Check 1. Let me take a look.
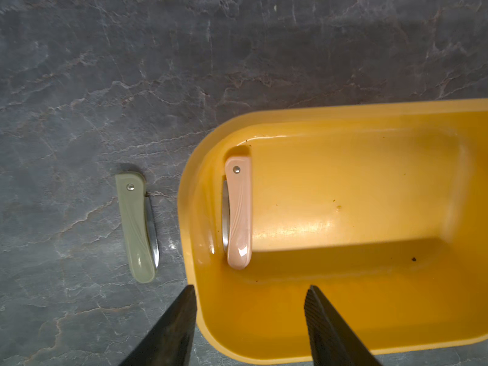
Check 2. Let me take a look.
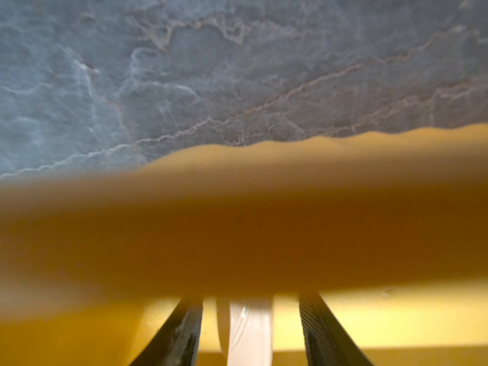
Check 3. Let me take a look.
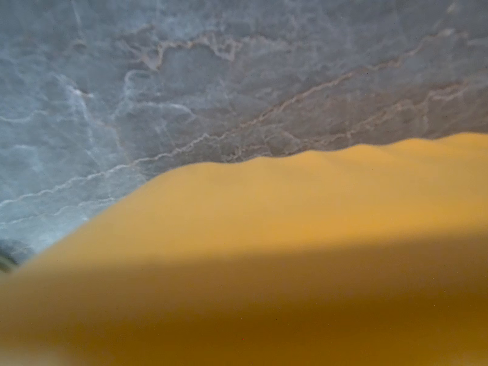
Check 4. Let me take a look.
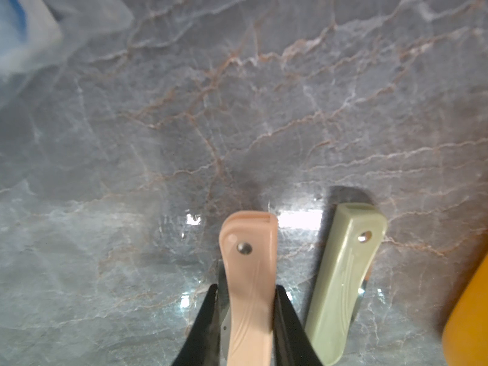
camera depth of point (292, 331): 6.6 centimeters
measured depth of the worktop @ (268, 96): 7.0 centimeters
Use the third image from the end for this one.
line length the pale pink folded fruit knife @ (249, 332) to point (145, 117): 9.5 centimeters
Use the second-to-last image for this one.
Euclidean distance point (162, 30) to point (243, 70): 2.4 centimeters
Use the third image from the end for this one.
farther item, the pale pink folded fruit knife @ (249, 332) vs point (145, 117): the pale pink folded fruit knife @ (249, 332)
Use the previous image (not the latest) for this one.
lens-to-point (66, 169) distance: 7.3 centimeters
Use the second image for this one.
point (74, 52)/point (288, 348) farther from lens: point (288, 348)
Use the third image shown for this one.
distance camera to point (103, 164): 7.2 centimeters
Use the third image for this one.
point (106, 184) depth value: 7.5 centimeters
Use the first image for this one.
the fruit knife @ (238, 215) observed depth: 17.2 centimeters
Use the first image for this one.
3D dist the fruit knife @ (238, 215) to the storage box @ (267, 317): 7.6 centimeters
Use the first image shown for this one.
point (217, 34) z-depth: 14.5 centimeters
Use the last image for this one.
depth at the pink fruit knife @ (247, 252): 7.5 centimeters
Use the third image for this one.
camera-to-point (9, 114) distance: 6.5 centimeters
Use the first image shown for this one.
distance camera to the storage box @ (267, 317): 15.9 centimeters
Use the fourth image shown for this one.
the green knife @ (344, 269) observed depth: 9.3 centimeters
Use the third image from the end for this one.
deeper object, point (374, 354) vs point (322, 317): point (374, 354)
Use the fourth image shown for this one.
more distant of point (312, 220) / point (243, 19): point (312, 220)
